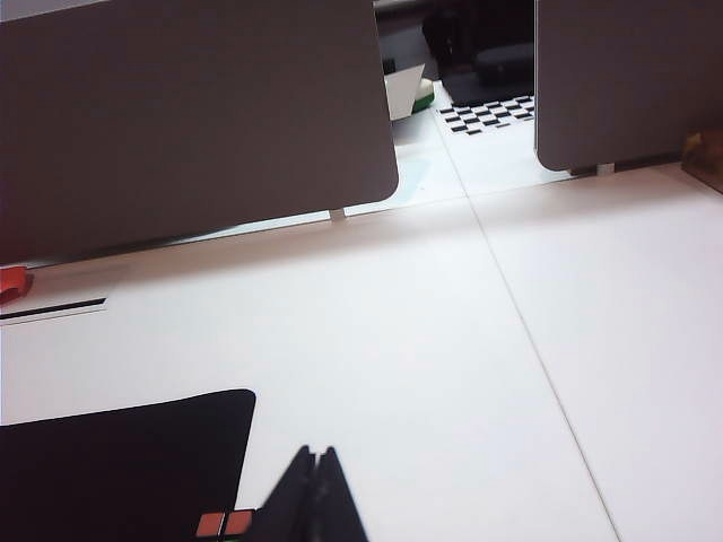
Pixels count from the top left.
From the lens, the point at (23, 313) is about 71.6 centimetres away.
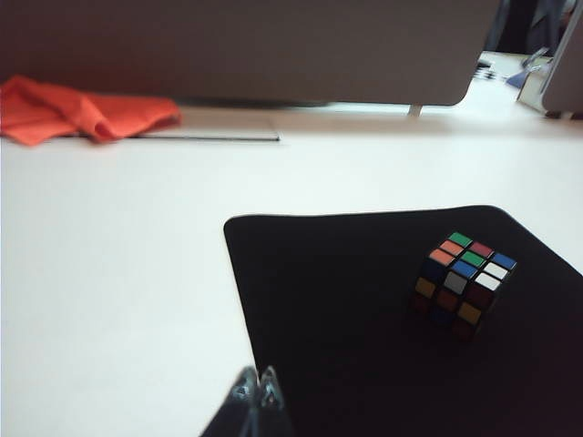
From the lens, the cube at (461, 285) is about 32.5 centimetres away.
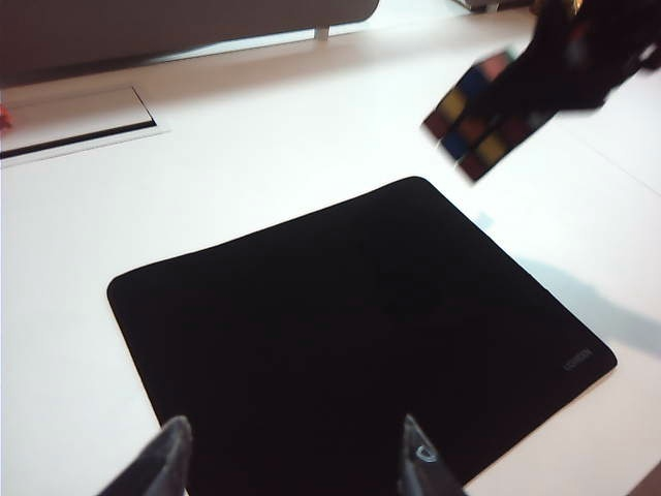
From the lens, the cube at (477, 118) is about 31.5 centimetres away.
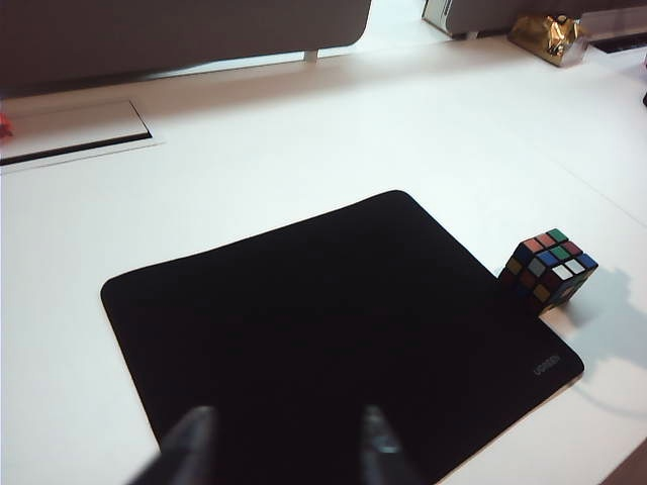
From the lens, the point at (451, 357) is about 42.3 centimetres away.
